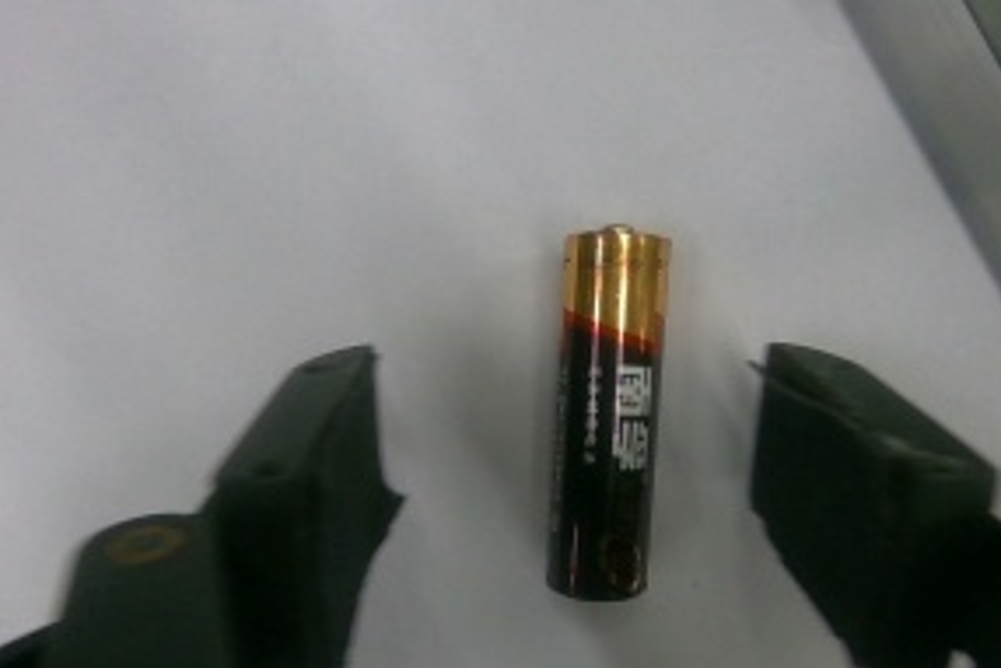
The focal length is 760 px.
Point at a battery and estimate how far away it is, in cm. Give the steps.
Position in the image: (614, 253)
Edges: (597, 600), (618, 227)
Size in pixels = sqrt((618 - 597)^2 + (600 - 227)^2) = 374 px
Real size: about 5.0 cm
Depth = focal length * real size / size in pixels = 760 * 5.0 / 374 = 10.2 cm
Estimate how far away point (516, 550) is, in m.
0.116
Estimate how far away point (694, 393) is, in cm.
11.2
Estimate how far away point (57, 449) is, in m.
0.120
